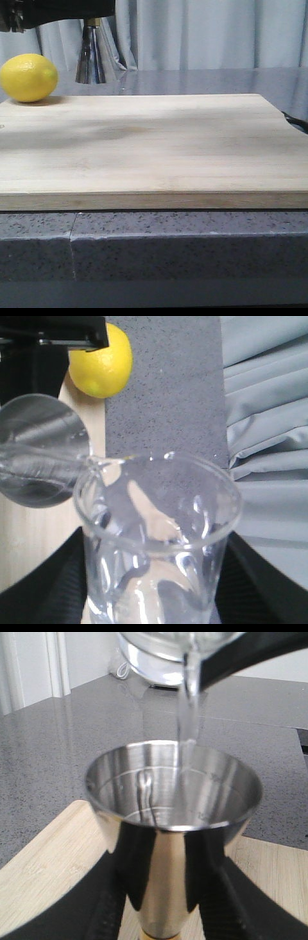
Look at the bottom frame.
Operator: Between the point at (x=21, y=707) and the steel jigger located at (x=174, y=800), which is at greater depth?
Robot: The point at (x=21, y=707)
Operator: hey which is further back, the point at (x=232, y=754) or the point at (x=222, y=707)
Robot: The point at (x=222, y=707)
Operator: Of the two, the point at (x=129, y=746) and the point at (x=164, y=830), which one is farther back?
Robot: The point at (x=129, y=746)
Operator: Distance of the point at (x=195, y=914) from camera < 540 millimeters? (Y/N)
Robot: Y
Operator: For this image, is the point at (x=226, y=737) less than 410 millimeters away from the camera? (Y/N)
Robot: N
